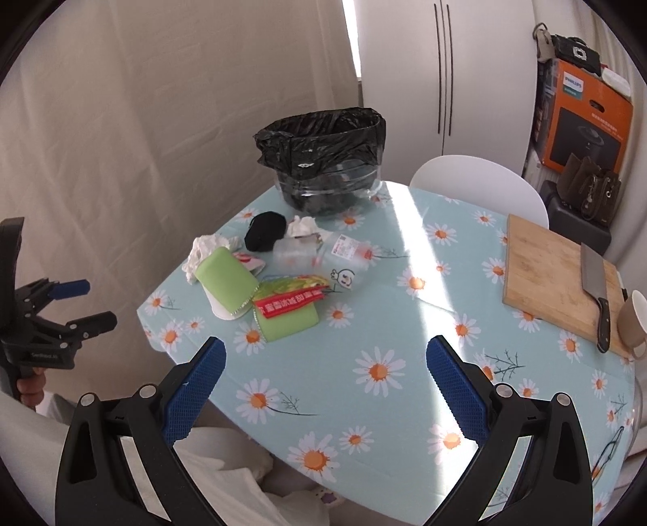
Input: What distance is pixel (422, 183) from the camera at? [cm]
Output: Depth: 59.3 cm.
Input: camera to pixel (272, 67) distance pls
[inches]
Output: Close to 26.7 in.
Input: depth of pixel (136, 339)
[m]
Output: It's roughly 0.604 m from the lens.
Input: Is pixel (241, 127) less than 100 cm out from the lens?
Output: Yep.
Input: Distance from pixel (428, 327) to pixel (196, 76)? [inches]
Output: About 32.8 in, straight-line.
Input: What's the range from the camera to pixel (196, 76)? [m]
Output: Approximately 0.485 m.
